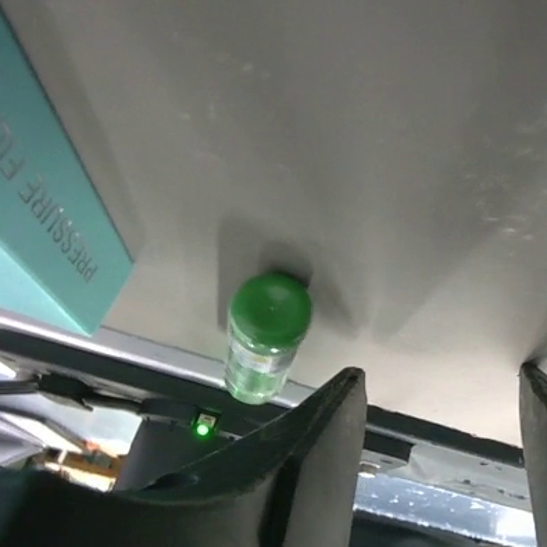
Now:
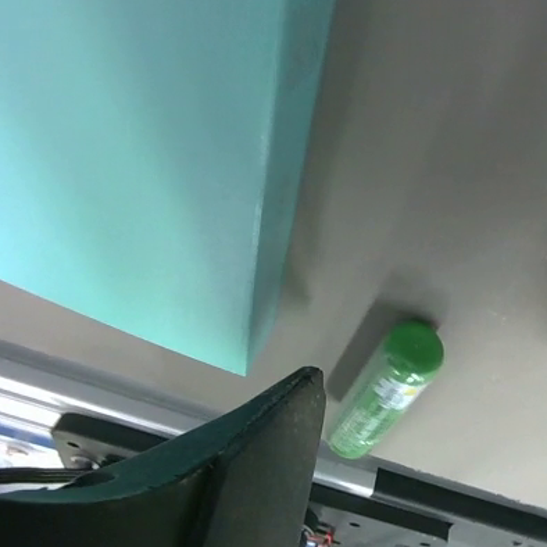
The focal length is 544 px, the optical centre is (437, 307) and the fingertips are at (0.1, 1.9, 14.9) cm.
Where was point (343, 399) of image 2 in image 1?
[225, 337]
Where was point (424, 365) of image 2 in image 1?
[283, 333]
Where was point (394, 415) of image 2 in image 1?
[270, 377]
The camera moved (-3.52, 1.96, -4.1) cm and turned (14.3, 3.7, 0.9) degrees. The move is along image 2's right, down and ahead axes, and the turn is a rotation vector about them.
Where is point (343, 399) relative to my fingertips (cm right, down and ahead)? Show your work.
Same point in image 1: (225, 337)
Lens distortion: small
Corrected for the turn = (225, 337) rotated by (-14.3, -3.7, -0.9) degrees = (173, 485)
Shift in x = 173 - 343 = -170 px
Pixels from centre = 173 - 437 = -264 px
Depth = (focal length * move right - pixels from centre * move ahead) / shift = (544 * (-3.52) - (-264) * (-4.1)) / (-170) = (-1914.88 - 1082.4) / (-170) = -2997.28 / (-170) = 17.6 cm
Right of the camera = (x - centre x) * depth / focal length = (343 - 437) * 17.6 / 544 = -3.0 cm
Down from the camera = (y - centre y) * depth / focal length = (399 - 307) * 17.6 / 544 = 3.0 cm
From the fingertips = (right, down, depth) - fingertips = (-3.0, 3.0, 17.6) - (0.1, 1.9, 14.9) = (-3.1, 1.1, 2.7) cm
Is that point where the fingertips would close? no
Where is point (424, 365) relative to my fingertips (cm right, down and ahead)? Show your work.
Same point in image 1: (283, 333)
Lens distortion: small
Corrected for the turn = (283, 333) rotated by (-14.3, -3.7, -0.9) degrees = (238, 479)
Shift in x = 238 - 424 = -186 px
Pixels from centre = 238 - 437 = -199 px
Depth = (focal length * move right - pixels from centre * move ahead) / shift = (544 * (-3.52) - (-199) * (-4.1)) / (-186) = (-1914.88 - 815.9) / (-186) = -2730.78 / (-186) = 14.7 cm
Right of the camera = (x - centre x) * depth / focal length = (424 - 437) * 14.7 / 544 = -0.4 cm
Down from the camera = (y - centre y) * depth / focal length = (365 - 307) * 14.7 / 544 = 1.6 cm
From the fingertips = (right, down, depth) - fingertips = (-0.4, 1.6, 14.7) - (0.1, 1.9, 14.9) = (-0.5, -0.3, -0.2) cm
Is that point where the fingertips would close? yes
